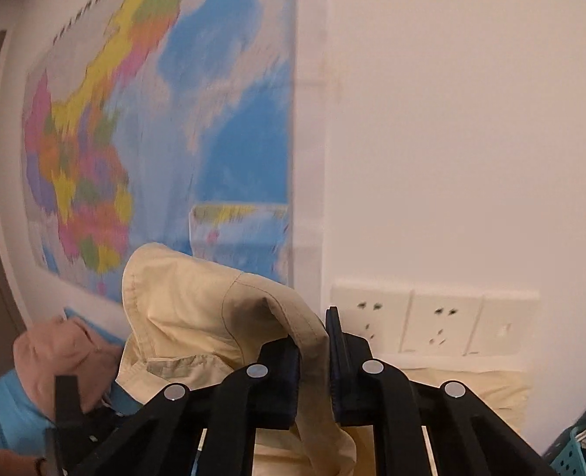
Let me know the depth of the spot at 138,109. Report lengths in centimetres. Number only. 31.0
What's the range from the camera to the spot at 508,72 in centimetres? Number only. 16.2
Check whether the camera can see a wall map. yes
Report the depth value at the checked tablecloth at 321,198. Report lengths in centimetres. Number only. not found
